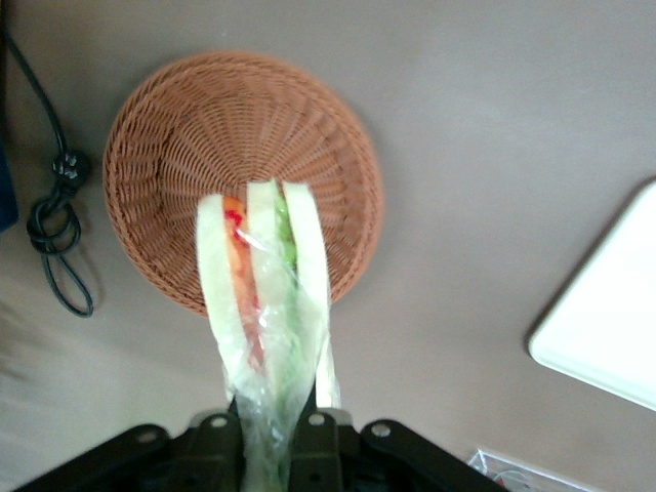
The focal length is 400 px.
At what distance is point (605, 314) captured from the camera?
487 millimetres

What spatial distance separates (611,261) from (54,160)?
0.645 metres

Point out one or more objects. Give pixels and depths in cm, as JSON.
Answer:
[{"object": "basket", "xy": [186, 144], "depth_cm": 43.4}, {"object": "sandwich", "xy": [263, 278], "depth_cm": 13.5}]

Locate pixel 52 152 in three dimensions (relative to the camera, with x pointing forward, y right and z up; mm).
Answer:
(462, -325, 116)

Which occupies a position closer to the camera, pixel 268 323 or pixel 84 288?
pixel 268 323

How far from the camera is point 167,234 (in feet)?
1.542

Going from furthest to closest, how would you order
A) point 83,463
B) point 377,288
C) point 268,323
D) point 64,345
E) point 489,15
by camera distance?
point 64,345 → point 377,288 → point 489,15 → point 268,323 → point 83,463

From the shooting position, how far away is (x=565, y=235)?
458 mm

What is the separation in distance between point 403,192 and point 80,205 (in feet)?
1.286

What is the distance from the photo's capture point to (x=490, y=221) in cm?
45.8

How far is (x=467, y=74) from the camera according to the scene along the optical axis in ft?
1.320

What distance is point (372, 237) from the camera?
1.380ft

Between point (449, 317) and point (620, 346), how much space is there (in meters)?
0.221

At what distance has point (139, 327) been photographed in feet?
1.803

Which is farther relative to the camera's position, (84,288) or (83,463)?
(84,288)

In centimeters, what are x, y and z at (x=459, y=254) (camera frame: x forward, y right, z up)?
(47.6, 15.5, -0.4)

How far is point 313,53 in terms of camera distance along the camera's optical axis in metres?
0.405

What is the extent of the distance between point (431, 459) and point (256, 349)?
0.061 meters
